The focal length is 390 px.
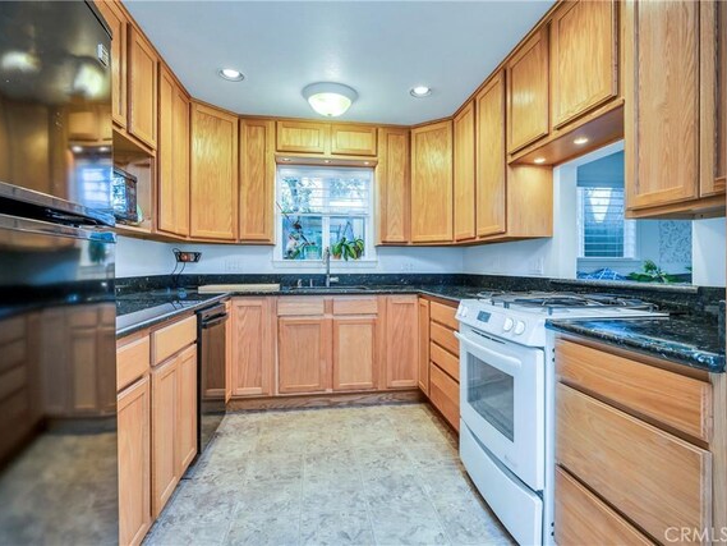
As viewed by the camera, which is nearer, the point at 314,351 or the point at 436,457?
the point at 436,457

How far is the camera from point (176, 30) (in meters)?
2.20

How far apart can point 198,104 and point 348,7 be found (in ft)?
5.62

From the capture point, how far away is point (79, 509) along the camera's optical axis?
93 centimetres

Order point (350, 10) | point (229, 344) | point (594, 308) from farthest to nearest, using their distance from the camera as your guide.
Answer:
point (229, 344) → point (350, 10) → point (594, 308)

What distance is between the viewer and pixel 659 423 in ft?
3.25

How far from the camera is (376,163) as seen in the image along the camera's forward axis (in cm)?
363

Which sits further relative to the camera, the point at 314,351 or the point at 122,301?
the point at 314,351

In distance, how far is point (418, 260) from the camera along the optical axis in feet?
12.9

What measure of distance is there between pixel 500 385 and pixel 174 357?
4.98 feet

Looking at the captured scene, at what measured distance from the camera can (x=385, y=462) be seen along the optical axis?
2.26 meters

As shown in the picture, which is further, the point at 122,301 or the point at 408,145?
the point at 408,145

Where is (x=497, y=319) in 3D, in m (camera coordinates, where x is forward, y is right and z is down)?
(1.71, 0.60, 0.20)

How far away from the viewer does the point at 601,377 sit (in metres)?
1.20

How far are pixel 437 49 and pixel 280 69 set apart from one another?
1.02m

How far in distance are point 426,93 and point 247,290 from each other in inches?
80.9

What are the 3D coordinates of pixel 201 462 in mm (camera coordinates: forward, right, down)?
(2295, -932, 1092)

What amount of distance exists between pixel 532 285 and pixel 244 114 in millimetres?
2724

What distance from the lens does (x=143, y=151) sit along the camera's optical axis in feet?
8.01

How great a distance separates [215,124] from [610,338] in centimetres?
323

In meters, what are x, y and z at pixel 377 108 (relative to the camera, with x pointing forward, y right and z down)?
(3.18, 0.12, -1.35)

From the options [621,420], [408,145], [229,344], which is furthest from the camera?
[408,145]

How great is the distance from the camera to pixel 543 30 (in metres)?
2.03
